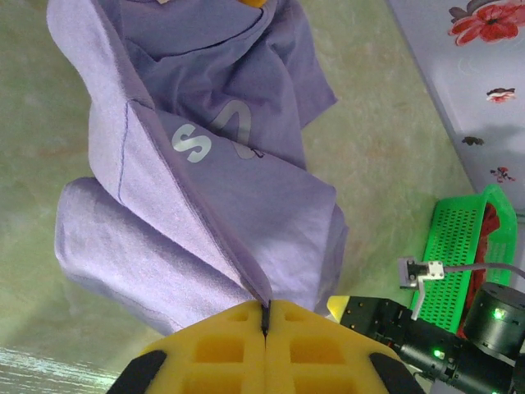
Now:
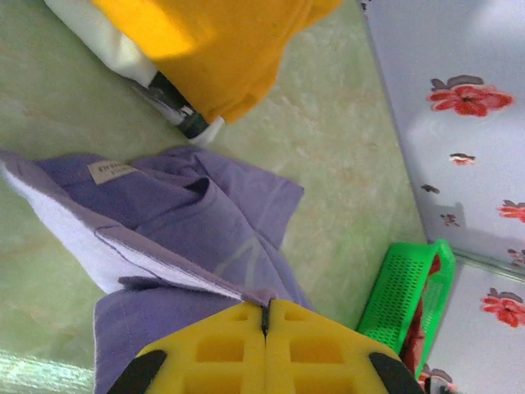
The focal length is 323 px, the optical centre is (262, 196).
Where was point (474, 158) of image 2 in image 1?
[514, 90]
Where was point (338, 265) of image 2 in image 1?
[380, 215]
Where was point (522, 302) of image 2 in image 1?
out of view
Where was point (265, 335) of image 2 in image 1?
on the gripper
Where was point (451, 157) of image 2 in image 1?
[488, 95]
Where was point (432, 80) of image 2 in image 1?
[450, 11]
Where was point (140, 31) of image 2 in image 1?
out of view
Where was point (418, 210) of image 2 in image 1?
[463, 167]
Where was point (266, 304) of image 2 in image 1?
on the gripper
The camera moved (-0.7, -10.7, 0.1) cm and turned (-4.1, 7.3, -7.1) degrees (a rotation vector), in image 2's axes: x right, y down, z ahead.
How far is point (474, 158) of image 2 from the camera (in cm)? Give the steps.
Same point in image 1: (514, 90)
Lens distortion: small
With the camera's turn undone = (514, 90) rotated by (4.1, -7.3, 7.1) degrees = (469, 102)
Disparity in y = 102 - 158 = -56 px
Pixels from centre = 102 - 196 = -94 px
Depth = (focal length * move down - pixels from centre * move ahead) / disparity = (323 * (-10.7) - (-94) * 0.1) / (-56) = (-3456.1 - (-9.4)) / (-56) = -3446.7 / (-56) = 61.5 cm
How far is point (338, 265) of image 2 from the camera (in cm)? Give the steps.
Same point in image 1: (380, 215)
Lens distortion: small
With the camera's turn undone = (380, 215) rotated by (4.1, -7.3, 7.1) degrees = (333, 203)
Disparity in y = 203 - 265 = -62 px
Pixels from centre = 203 - 196 = 7 px
Depth = (focal length * move down - pixels from centre * move ahead) / disparity = (323 * (-10.7) - 7 * 0.1) / (-62) = (-3456.1 - 0.7) / (-62) = -3456.8 / (-62) = 55.8 cm
